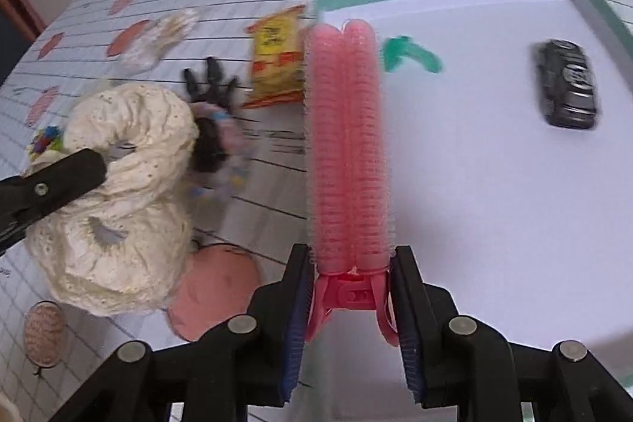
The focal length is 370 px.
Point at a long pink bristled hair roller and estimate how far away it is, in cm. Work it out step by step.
Pixel: (345, 143)
Opposite edges: (309, 179), (387, 178)
Span in pixels = √((387 − 309)² + (179 − 178)²) = 78 px
True span ≈ 2.3 cm
Depth = focal length × true span ÷ span in pixels = 370 × 2.3 ÷ 78 = 10.9 cm
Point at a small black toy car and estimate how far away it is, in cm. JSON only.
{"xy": [566, 82], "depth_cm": 18.6}
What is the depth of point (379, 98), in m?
0.115
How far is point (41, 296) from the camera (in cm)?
22.0
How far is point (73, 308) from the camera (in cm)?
20.9
